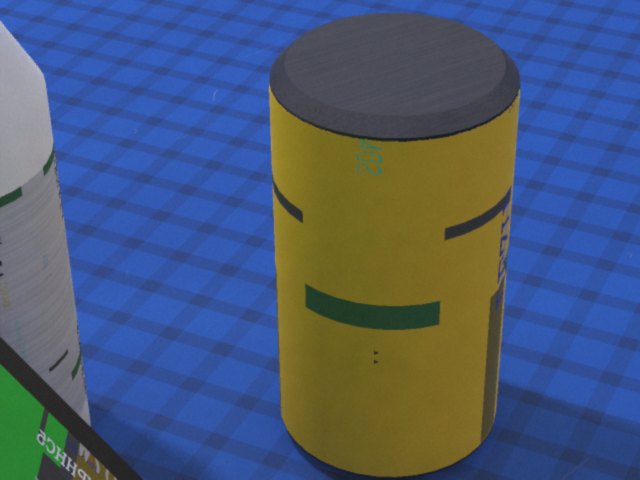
**Compute the depth of the can at (391, 238) in camera coordinates.
(A) 4.6cm (B) 9.3cm (C) 37.3cm (D) 18.6cm**
(C)

**In this photo, does the point at (31, 336) lie less than 18cm from the point the shot was taken from?
(A) Yes (B) No**
(B)

**Measure the straight-line distance from the can at (391, 238) to the point at (20, 257).
(A) 9.7cm (B) 22.0cm (C) 14.6cm (D) 33.3cm**
(A)

